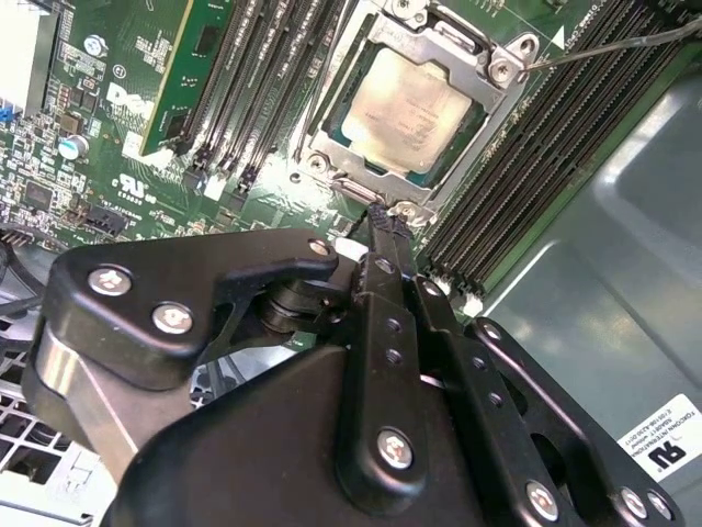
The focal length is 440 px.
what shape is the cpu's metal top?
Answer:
it's roughly square with rounded corners.
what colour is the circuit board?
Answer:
green
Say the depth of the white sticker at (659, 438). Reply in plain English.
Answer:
I'd estimate 12.9cm.
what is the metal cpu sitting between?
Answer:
it's between two banks of long dark memory slots.
